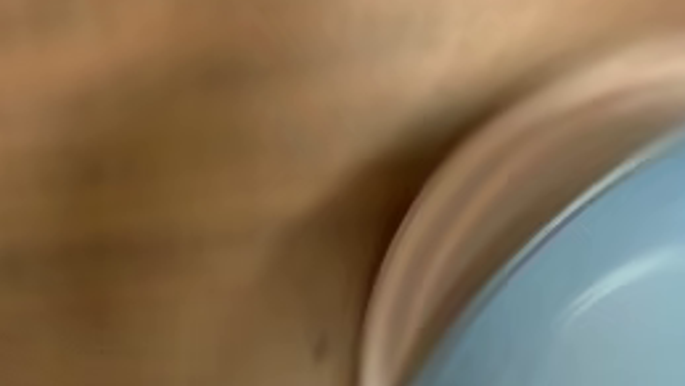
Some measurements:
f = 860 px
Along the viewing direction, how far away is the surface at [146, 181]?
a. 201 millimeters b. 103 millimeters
a
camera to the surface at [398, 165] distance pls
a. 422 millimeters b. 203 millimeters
b
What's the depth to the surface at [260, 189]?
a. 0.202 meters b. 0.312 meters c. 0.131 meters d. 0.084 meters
a
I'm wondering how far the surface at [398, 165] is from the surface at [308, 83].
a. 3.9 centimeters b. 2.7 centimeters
b
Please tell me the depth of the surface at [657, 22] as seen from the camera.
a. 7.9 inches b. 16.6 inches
a
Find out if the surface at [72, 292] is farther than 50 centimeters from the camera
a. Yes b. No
b
